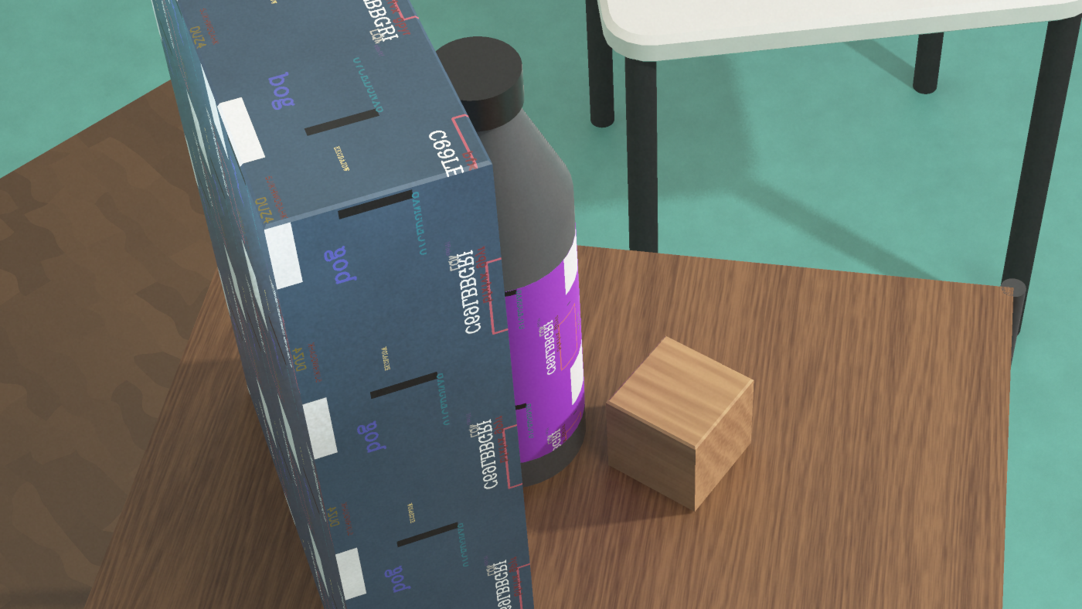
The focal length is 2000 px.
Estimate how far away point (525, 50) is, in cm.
242.1
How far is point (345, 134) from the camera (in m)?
0.477
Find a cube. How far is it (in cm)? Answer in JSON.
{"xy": [679, 423], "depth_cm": 70.4}
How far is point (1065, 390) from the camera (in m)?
2.032
